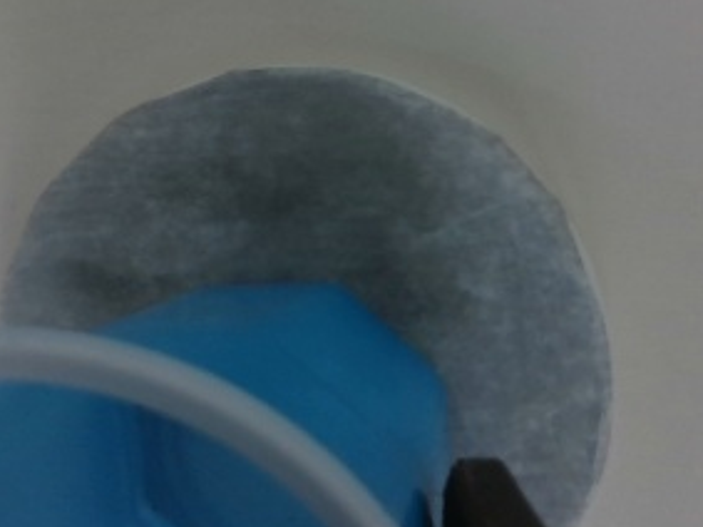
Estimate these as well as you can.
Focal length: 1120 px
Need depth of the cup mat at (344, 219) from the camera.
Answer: 16.0 centimeters
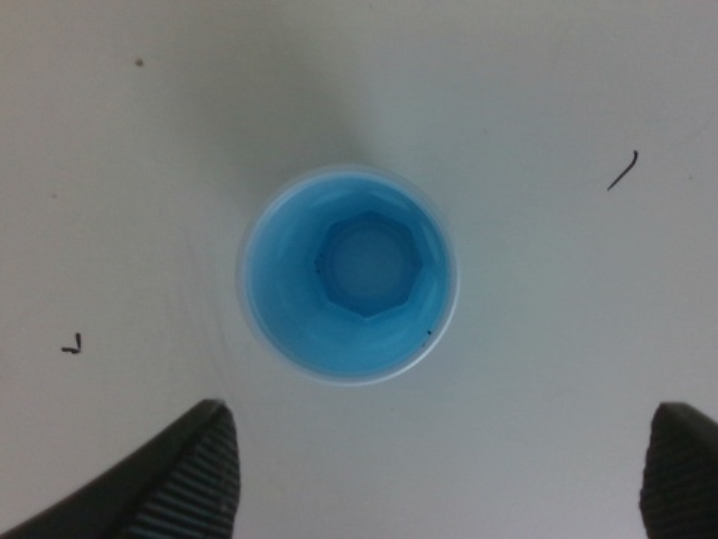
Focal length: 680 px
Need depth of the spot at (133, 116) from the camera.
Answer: 30.9 centimeters
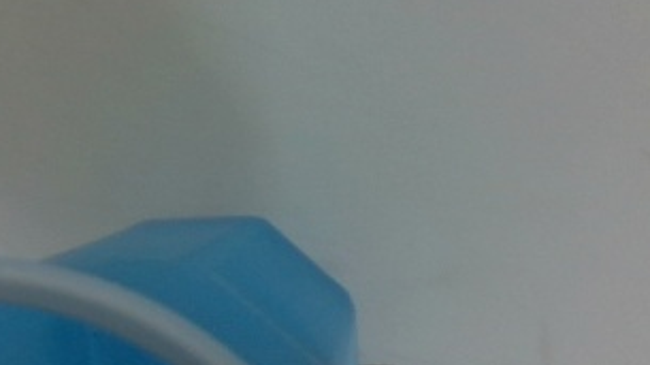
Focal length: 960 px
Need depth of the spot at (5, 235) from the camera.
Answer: 19.7 centimeters
